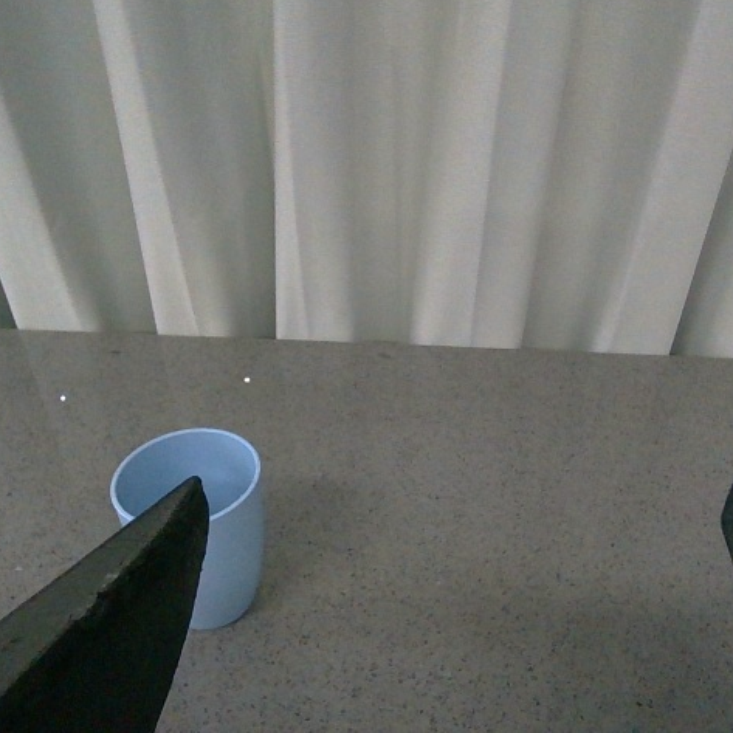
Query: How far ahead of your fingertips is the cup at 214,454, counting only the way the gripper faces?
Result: 0.218 m.
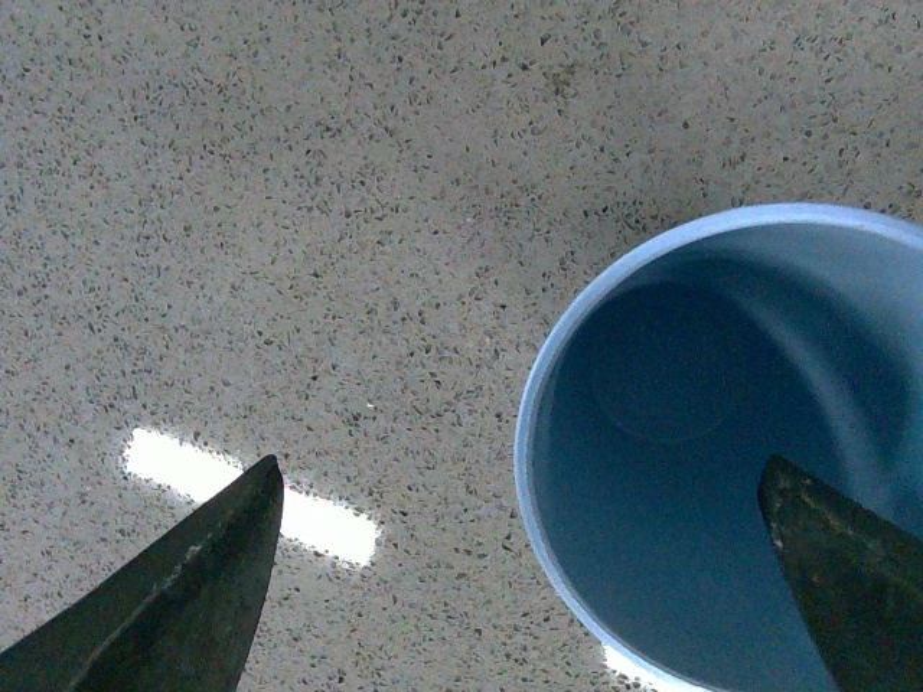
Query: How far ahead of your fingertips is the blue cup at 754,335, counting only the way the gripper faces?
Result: 0.076 m.
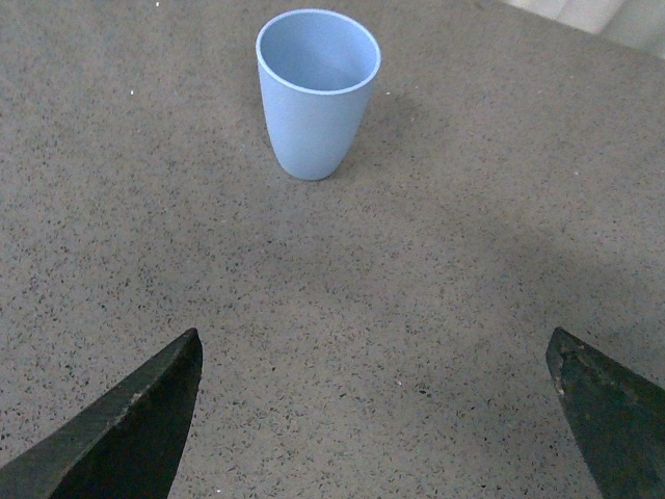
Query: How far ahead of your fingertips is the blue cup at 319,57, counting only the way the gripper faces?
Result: 0.247 m.
